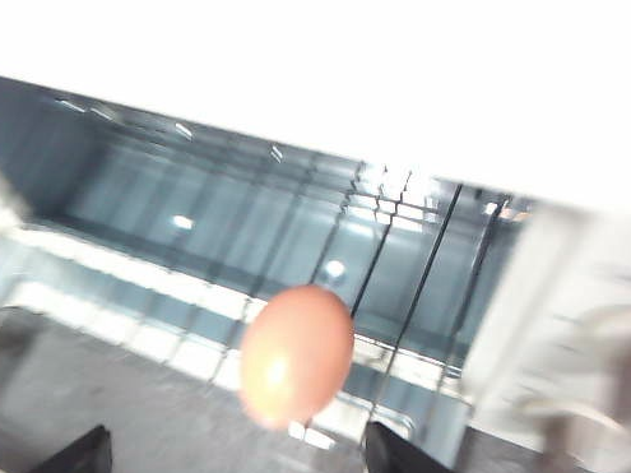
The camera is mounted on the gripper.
1. pointing line of jaws within 2 cm of the egg
(1) No (2) Yes
(1) No
2. Moving forward 5.2 cm along where it's aimed, does the hand stay short of the egg?
(1) No (2) Yes
(2) Yes
